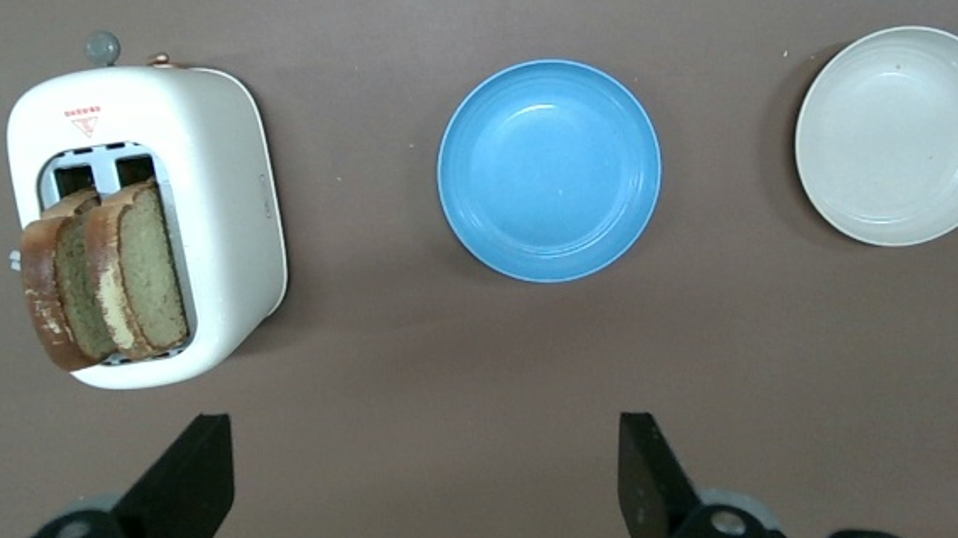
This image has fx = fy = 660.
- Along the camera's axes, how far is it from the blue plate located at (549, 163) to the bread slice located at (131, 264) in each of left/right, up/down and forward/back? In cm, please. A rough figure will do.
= left: 28, down: 7 and back: 20
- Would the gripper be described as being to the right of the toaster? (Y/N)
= Y
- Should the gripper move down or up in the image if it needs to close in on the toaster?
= up
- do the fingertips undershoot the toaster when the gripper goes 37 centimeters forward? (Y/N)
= N
